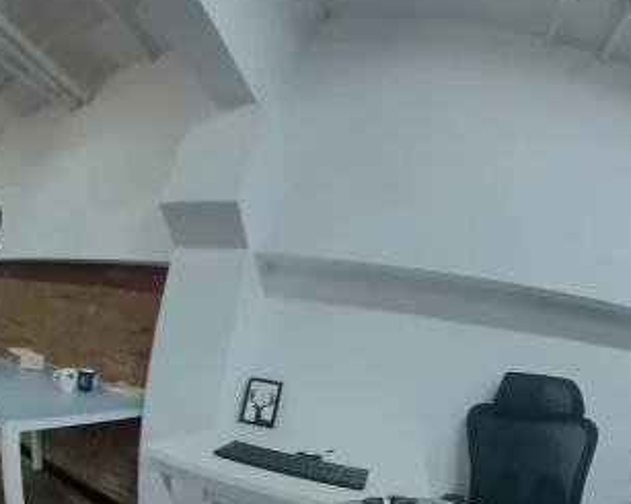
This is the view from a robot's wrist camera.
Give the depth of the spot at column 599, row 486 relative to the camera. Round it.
About 68 cm.
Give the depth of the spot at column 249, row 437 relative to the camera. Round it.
About 113 cm.
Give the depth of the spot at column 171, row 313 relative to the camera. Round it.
About 132 cm.
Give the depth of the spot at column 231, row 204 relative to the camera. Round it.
About 125 cm.
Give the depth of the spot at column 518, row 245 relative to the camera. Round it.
About 106 cm.
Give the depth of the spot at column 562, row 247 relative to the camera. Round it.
About 101 cm.
